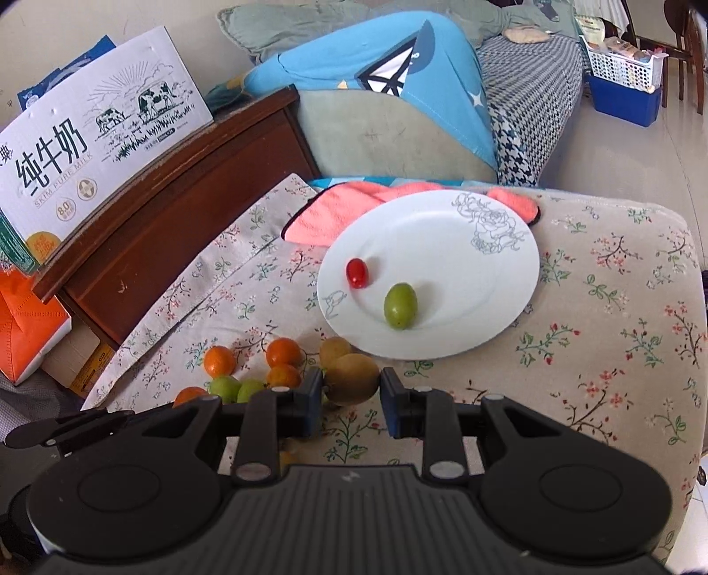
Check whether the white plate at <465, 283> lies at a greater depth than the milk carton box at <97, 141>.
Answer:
no
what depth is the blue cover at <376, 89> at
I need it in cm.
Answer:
Depth: 37.3 centimeters.
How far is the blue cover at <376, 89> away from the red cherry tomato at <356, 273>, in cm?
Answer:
26.7 centimeters or so.
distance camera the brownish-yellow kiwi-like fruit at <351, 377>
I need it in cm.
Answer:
The camera is 13.4 centimeters from the brownish-yellow kiwi-like fruit at <351, 377>.
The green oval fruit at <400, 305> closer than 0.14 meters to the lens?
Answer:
no
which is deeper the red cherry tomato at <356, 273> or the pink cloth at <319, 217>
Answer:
The pink cloth is deeper.
